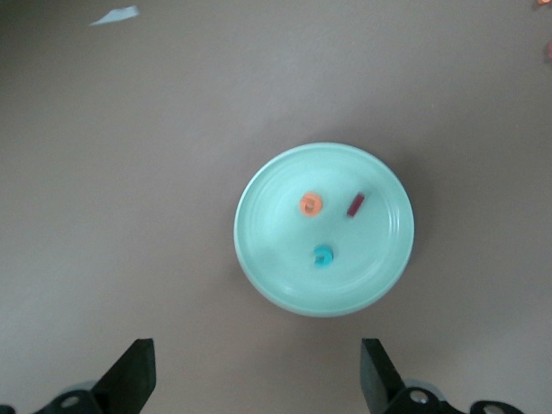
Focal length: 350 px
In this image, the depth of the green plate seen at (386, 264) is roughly 39.5 cm.
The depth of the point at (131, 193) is 41.7 cm.
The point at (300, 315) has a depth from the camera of 43.5 cm.
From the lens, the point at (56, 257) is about 44.4 cm away.
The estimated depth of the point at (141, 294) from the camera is 44.6 cm.
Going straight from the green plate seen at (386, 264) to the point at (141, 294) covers 30.6 cm.
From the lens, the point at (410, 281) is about 41.3 cm away.
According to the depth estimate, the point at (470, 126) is 36.9 cm from the camera.
